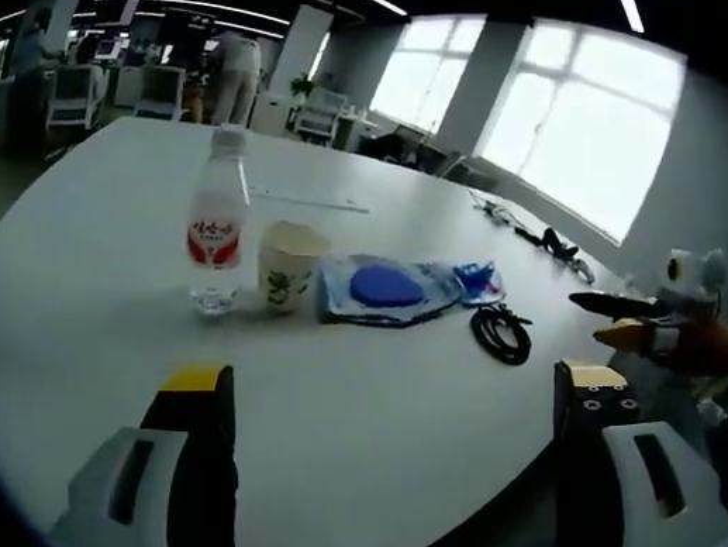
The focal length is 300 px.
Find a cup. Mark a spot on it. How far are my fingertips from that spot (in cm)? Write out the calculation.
Where the fingertips would meet: pixel (379, 357), depth: about 12.4 cm
Cup: pixel (292, 247), depth: about 27.1 cm
Ahead = object depth - fingertip depth = 27.1 - 12.4 = 14.7 cm
Right of the fingertips: about -8.5 cm
Down from the fingertips: about -4.5 cm
Total distance = sqrt(ahead^2 + right^2 + down^2) = sqrt(14.7^2 + (-8.5)^2 + (-4.5)^2) = 17.6 cm
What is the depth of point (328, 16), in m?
4.275
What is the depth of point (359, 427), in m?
0.212
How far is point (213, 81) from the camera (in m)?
1.935
